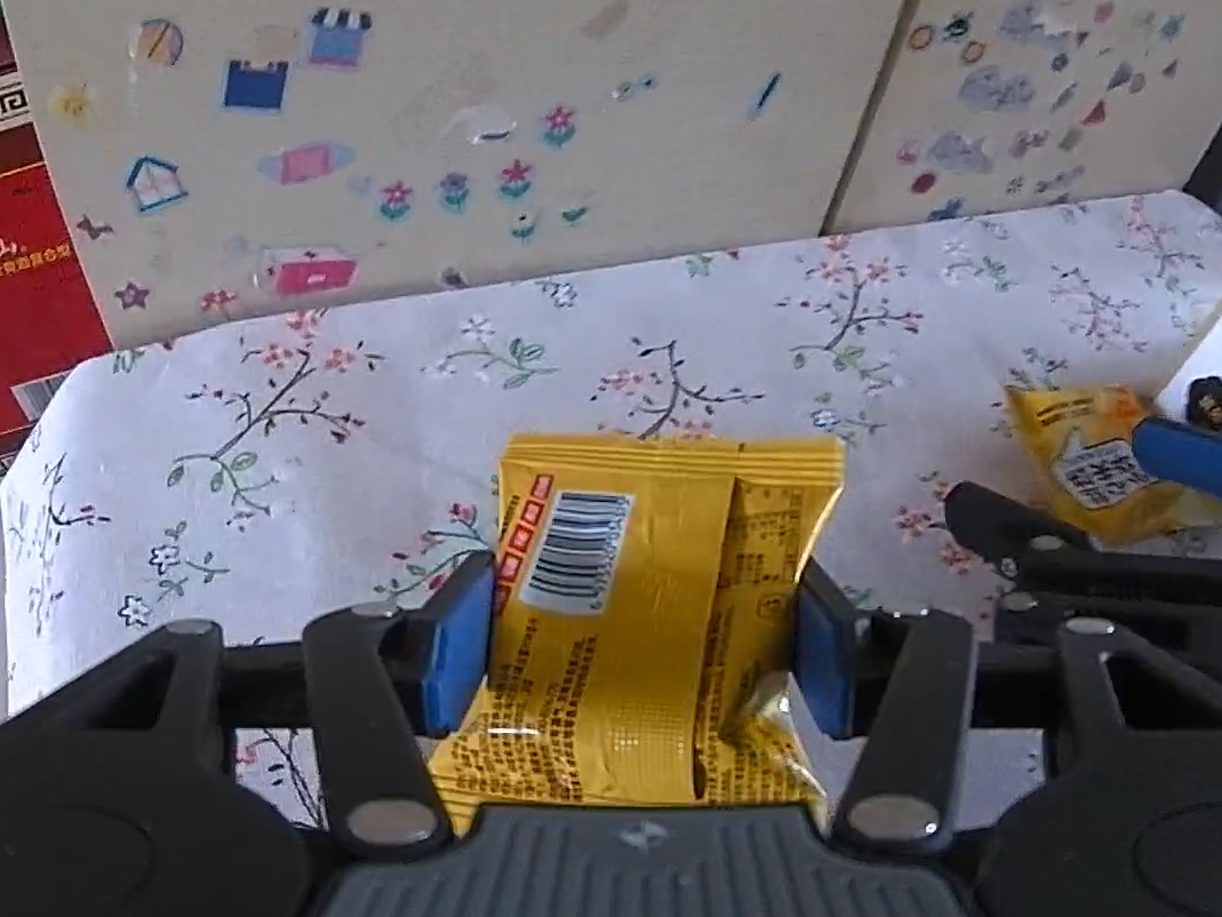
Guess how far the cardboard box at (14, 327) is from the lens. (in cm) 40.0 centimeters
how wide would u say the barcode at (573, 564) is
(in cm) 1.3 centimeters
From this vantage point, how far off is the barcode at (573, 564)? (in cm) 13.9 centimeters
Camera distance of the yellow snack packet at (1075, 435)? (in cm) 24.8 centimeters
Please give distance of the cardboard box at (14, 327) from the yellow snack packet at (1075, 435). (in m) 0.532 meters
